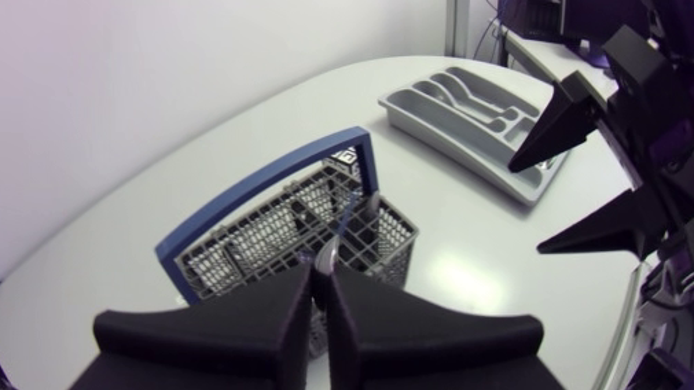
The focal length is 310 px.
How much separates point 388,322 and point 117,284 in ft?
1.761

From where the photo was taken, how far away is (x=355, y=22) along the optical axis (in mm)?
856

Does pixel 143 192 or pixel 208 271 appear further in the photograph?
pixel 143 192

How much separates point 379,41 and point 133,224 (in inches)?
36.25

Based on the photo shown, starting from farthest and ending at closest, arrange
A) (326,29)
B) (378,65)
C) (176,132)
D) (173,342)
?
(378,65) > (326,29) > (176,132) > (173,342)

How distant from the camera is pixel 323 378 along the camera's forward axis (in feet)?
1.025

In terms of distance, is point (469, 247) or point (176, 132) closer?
point (469, 247)

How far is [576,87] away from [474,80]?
1.832ft

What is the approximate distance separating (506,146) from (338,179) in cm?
33.5

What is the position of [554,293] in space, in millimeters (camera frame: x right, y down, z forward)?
(293, 137, 351)

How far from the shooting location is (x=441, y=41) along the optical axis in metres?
1.232

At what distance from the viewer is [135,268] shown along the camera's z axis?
0.425 m

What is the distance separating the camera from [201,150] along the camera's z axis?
635 mm

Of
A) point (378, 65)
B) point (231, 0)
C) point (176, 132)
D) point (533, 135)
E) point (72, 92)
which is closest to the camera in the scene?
point (533, 135)

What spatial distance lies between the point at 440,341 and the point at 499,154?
563 millimetres

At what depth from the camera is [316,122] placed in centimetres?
66.7

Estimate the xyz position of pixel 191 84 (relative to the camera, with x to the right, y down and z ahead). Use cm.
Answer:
(-34.7, -25.1, 61.0)

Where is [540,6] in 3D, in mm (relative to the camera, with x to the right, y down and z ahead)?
(826, -764, 928)

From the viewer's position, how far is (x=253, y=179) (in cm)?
22.8

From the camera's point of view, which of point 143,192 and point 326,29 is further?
point 326,29

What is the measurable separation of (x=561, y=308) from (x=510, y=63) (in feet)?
4.818

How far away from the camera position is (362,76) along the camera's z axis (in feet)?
2.675

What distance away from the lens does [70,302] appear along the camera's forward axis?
1.210ft
